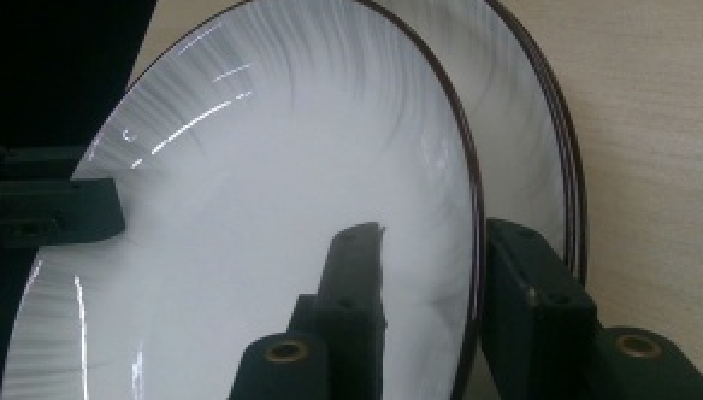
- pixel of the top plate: (273, 179)
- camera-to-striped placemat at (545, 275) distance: not in view
